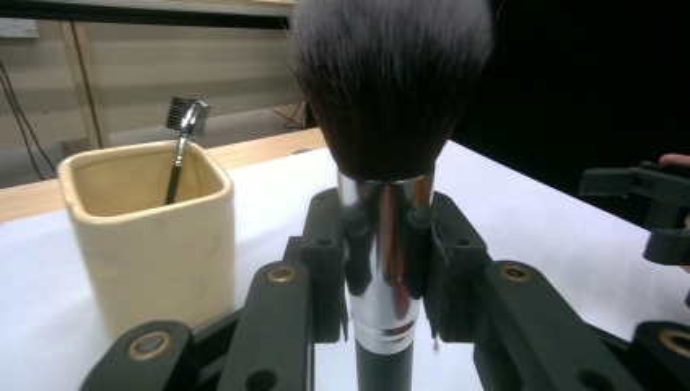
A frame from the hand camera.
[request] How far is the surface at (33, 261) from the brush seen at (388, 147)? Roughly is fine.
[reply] Roughly 33 cm in a straight line.
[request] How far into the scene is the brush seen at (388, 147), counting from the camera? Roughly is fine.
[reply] The brush seen at (388, 147) sits about 7 cm away.
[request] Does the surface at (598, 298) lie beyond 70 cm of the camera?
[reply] no
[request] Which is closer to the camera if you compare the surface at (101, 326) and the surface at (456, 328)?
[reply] The surface at (456, 328) is closer to the camera.
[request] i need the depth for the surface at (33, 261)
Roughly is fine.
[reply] About 27 cm from the camera.
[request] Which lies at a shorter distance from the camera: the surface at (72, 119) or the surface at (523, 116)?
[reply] It's the surface at (523, 116).
